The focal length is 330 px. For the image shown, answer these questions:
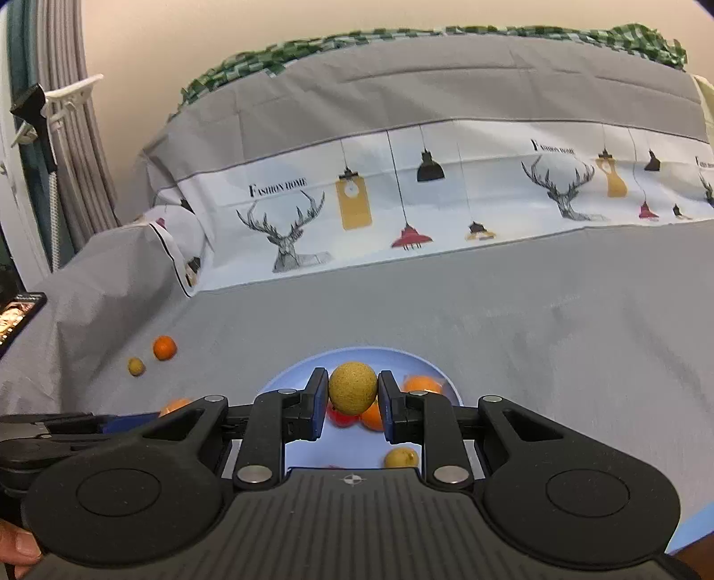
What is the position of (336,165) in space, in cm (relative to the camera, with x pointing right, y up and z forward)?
(-3.5, 28.2, 66.3)

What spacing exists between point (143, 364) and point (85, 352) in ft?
0.321

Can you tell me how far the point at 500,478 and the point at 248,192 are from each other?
735 millimetres

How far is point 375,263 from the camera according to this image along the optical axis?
0.600 metres

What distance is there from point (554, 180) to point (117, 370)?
899 mm

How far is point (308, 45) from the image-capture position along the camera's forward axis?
0.637 m

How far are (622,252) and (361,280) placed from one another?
0.487 metres

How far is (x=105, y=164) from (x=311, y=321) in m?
1.035

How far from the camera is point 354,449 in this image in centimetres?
27.3

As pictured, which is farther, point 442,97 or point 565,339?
point 442,97

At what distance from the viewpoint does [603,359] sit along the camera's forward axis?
0.929ft

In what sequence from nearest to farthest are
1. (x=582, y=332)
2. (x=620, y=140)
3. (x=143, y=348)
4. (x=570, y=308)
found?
(x=582, y=332), (x=570, y=308), (x=143, y=348), (x=620, y=140)

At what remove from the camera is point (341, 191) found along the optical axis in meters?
0.679

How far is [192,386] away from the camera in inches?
15.21

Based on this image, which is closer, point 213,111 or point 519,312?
point 519,312

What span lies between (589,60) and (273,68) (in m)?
0.775

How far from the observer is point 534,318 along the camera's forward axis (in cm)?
37.5

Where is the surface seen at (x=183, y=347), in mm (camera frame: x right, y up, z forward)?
(-266, -76, 471)

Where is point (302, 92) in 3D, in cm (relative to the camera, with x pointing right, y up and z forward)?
(-11.1, 45.1, 62.1)

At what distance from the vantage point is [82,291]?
0.366m

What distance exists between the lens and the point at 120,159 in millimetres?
865

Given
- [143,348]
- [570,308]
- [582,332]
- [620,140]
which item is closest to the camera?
[582,332]

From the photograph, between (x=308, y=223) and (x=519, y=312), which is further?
(x=308, y=223)
